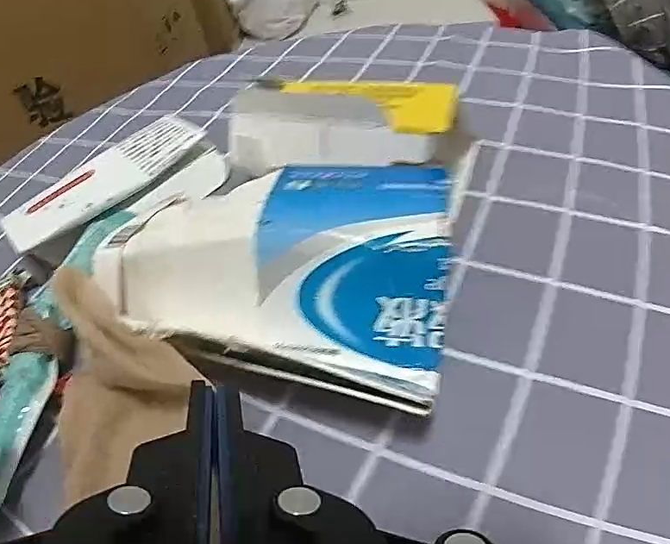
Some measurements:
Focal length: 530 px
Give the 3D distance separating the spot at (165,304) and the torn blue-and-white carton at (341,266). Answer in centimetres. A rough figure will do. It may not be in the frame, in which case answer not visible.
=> 6 centimeters.
